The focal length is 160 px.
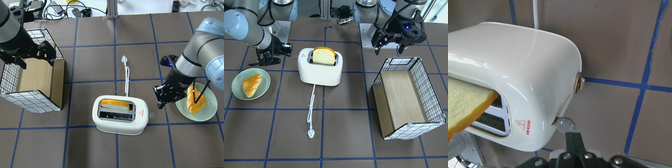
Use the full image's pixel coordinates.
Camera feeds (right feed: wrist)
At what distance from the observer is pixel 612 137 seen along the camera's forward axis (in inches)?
14.64

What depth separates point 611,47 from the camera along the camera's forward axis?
0.905 ft

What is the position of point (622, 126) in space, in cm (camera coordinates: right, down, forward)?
(13.2, 9.2, 34.9)

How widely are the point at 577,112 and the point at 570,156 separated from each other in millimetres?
260

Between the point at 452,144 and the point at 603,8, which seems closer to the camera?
the point at 603,8

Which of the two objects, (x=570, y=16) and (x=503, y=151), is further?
(x=503, y=151)

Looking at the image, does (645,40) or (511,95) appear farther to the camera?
(645,40)

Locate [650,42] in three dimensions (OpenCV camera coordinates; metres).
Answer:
(0.139, -0.064, 0.253)

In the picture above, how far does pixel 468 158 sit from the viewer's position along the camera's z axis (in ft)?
2.115

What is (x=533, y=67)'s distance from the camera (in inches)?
7.30

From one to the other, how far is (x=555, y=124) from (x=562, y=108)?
0.033m

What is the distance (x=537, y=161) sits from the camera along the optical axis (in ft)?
0.344

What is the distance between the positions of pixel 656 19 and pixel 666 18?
13 millimetres

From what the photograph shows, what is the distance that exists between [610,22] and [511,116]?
0.668 feet

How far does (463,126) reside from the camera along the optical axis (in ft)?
0.541

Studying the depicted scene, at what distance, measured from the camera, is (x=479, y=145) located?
0.601 meters

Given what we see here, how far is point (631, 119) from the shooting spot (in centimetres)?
33.2
